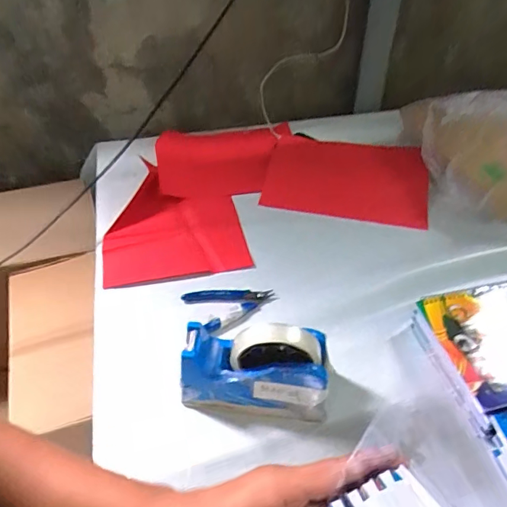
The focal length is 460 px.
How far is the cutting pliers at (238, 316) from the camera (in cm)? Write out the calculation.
Edge pixels: (180, 298), (276, 298)
Real span across the view ≈ 12.8 cm
Apparent span = 276 - 180 = 96 px
Depth = focal length * real span / apparent span = 460 * 12.8 / 96 = 61.3 cm
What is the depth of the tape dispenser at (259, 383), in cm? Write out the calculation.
Edge pixels: (180, 362), (329, 379)
Real span across the view ≈ 15.8 cm
Apparent span = sqrt((329 - 180)^2 + (379 - 362)^2) = 150 px
Depth = focal length * real span / apparent span = 460 * 15.8 / 150 = 48.5 cm
